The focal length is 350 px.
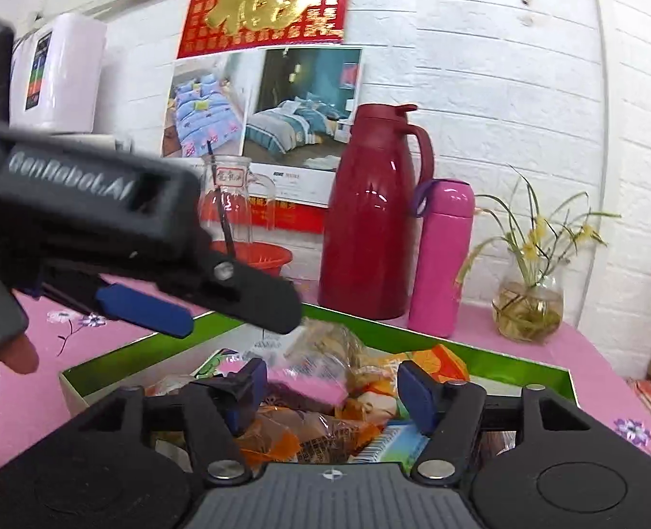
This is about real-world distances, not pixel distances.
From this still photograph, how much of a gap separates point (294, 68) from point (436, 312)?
1.513 feet

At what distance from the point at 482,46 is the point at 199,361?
0.606 meters

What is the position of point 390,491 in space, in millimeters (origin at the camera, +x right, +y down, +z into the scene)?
(10, 37, 49)

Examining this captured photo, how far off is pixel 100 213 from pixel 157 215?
1.3 cm

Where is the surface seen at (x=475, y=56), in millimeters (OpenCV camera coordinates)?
(244, -347, 484)

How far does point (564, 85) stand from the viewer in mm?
445

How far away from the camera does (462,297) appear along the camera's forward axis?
57.3 cm

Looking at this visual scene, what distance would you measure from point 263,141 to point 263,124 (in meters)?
0.032

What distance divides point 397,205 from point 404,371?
37.3 centimetres

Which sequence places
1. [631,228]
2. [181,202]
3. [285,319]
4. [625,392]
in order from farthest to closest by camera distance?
[631,228] > [625,392] > [285,319] > [181,202]

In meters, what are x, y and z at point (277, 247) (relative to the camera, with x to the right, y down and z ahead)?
(-0.080, -0.029, 0.598)

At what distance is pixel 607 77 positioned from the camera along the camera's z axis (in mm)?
407

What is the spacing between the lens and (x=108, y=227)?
2.55 inches

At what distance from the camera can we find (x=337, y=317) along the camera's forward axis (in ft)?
0.982

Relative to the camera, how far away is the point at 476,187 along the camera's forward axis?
53.0 centimetres

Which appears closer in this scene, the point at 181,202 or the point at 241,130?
the point at 181,202

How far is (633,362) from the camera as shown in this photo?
47.8 centimetres

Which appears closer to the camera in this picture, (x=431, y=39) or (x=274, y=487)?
(x=274, y=487)

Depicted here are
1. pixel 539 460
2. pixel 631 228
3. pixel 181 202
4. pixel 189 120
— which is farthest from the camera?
pixel 189 120

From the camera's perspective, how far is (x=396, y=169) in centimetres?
46.7

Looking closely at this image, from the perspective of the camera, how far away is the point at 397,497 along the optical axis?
0.048 m

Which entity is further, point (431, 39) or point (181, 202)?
point (431, 39)

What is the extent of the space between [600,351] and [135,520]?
28.19 inches
